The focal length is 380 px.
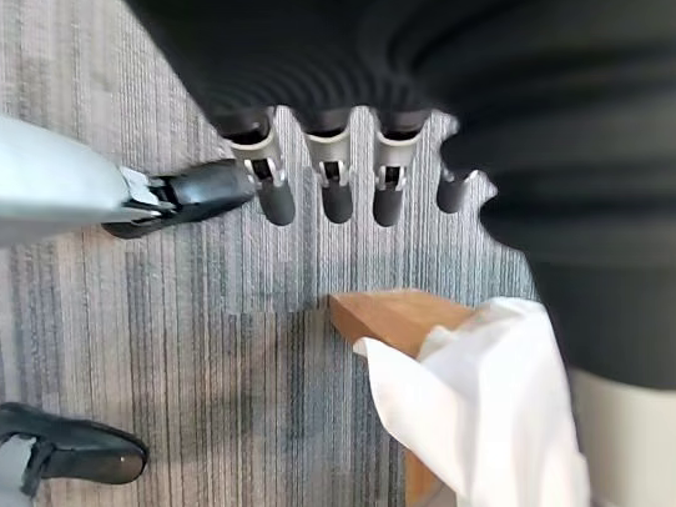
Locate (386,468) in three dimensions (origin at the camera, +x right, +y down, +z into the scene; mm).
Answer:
(78, 345, 604)

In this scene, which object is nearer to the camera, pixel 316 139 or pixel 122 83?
pixel 316 139

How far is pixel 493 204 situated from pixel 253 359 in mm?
545

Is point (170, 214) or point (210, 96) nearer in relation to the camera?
point (210, 96)

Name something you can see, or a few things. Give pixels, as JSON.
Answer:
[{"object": "wooden bed leg", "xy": [394, 319]}]

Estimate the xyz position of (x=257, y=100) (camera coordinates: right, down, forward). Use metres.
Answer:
(-0.018, -0.034, 0.085)

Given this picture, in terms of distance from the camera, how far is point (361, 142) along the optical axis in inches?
22.01

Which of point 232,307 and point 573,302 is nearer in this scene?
point 573,302

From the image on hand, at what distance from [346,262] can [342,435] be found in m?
0.270

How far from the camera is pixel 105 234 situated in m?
0.515

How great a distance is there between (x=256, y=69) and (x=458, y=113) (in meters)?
0.040

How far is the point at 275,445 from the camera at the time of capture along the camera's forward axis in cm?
57.7

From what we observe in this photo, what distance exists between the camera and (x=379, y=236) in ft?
1.882

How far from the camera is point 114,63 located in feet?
1.589

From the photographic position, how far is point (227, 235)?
1.772 feet

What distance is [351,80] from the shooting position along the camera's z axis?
75mm

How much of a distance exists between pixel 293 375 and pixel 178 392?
160mm

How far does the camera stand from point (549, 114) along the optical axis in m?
0.049
